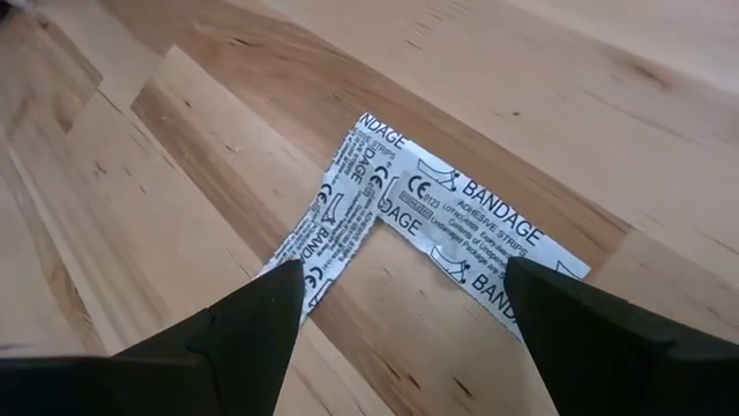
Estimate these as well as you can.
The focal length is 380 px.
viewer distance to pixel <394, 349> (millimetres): 123
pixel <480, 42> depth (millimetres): 134
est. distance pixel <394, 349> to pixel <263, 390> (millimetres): 55
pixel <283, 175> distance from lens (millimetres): 156
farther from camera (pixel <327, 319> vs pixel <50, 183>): pixel <50, 183>
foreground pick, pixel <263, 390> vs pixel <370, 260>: pixel <263, 390>
